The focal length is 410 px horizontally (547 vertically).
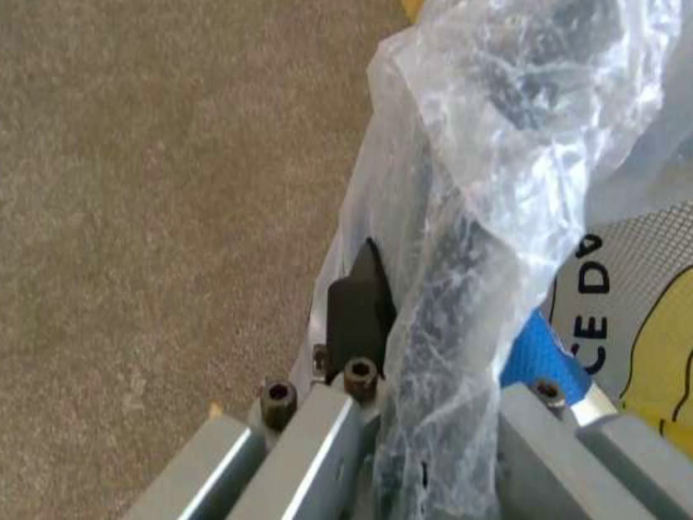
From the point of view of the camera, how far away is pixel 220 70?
0.42 m

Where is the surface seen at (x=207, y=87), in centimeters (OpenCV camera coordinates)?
(-13.9, -12.9, 41.1)

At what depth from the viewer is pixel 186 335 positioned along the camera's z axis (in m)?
0.34

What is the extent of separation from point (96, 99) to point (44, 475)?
24.5cm

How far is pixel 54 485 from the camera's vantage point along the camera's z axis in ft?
0.93

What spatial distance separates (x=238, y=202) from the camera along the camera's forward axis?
385 millimetres

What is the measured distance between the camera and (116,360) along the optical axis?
1.039 feet

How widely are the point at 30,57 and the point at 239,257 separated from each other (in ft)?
0.77

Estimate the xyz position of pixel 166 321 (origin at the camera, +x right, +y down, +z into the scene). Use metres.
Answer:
(-0.149, 0.039, 0.336)

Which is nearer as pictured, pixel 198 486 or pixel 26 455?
pixel 198 486

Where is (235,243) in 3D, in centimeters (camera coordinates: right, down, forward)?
(-10.1, -1.1, 37.3)

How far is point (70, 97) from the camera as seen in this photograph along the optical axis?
14.50 inches

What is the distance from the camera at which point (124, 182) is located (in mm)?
360

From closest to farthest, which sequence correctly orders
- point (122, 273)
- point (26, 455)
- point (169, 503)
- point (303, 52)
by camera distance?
point (169, 503)
point (26, 455)
point (122, 273)
point (303, 52)

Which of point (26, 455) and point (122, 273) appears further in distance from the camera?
point (122, 273)

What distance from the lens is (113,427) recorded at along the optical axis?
30.3cm

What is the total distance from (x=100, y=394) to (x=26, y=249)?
4.30 inches

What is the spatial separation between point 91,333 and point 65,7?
0.817 ft

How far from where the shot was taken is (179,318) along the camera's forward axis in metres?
0.34

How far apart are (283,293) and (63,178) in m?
0.20

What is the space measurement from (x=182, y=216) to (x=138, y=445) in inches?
5.86

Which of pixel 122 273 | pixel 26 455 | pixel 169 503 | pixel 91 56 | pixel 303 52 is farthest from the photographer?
pixel 303 52

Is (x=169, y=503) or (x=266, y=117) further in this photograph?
(x=266, y=117)
